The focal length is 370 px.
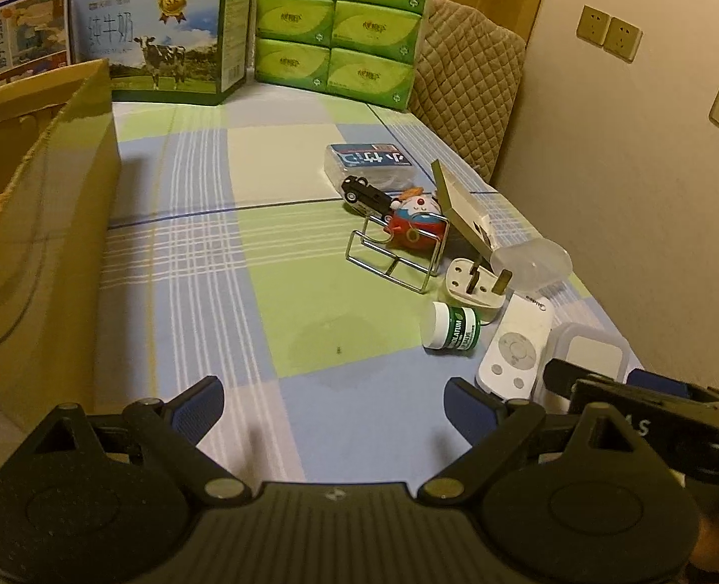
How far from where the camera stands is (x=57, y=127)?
14.5 centimetres

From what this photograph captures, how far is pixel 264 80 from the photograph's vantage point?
549 mm

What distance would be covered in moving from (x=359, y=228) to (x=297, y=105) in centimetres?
29.3

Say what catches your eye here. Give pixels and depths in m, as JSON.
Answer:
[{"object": "open cardboard box", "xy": [43, 223], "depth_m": 0.134}, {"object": "milk carton box", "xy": [168, 42], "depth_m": 0.386}, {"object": "remote", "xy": [515, 348], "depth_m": 0.248}]

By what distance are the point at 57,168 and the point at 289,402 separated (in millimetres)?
194

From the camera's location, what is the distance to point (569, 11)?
0.608 metres

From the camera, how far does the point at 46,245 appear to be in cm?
13.8

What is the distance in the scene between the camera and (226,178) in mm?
347

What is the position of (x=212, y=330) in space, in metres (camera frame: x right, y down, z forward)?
(-0.096, 0.026, 0.231)

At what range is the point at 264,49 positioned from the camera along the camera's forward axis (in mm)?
510

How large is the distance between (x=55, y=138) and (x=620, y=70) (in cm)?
94.4

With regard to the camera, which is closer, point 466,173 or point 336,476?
point 336,476

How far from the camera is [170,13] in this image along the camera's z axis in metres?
0.353

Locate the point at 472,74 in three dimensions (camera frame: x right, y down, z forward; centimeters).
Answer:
(26.3, -48.9, 71.6)

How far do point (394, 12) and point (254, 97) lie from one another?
0.251m

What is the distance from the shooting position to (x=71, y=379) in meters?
0.148

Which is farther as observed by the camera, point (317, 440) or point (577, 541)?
point (317, 440)

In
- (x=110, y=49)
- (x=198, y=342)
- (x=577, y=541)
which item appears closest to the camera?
(x=577, y=541)
